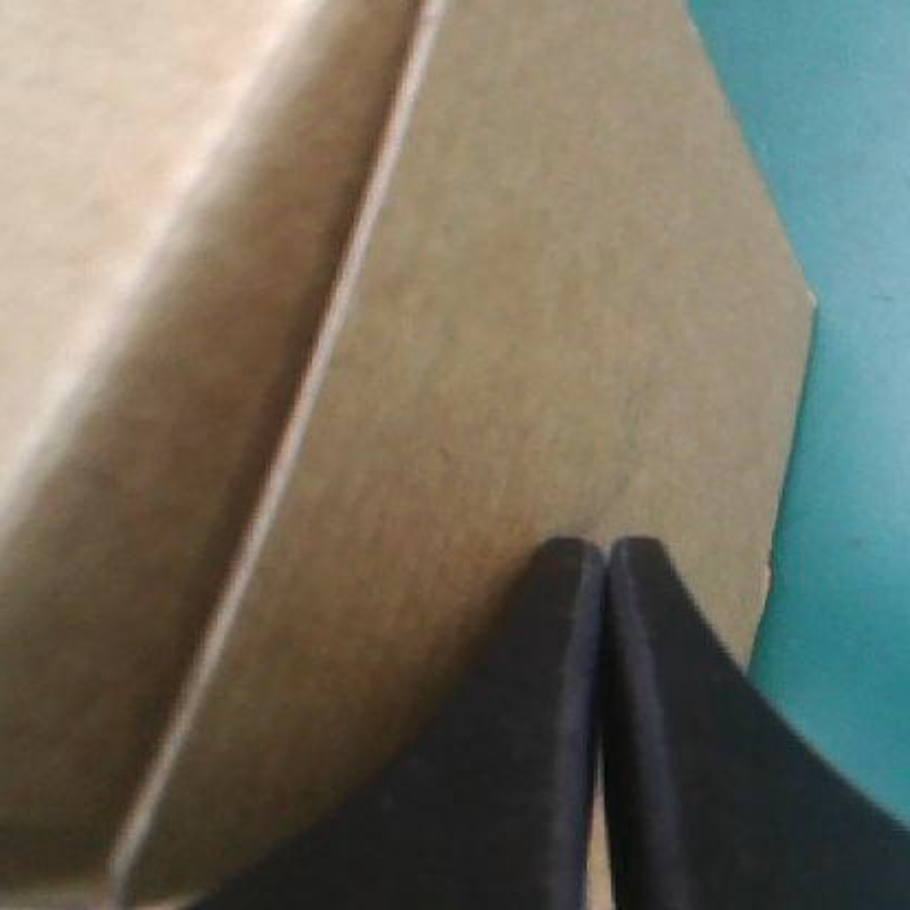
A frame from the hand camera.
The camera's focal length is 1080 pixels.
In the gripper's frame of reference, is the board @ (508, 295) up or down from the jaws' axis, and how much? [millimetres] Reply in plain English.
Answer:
From the hand camera's perspective, the board @ (508, 295) is offset from the gripper centerline by 40 mm up.
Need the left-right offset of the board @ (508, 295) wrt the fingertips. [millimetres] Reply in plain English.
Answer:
In the left-right direction, the board @ (508, 295) is displaced from the claw by 9 mm left.
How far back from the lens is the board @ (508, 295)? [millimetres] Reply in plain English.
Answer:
The board @ (508, 295) is at a depth of 105 mm.
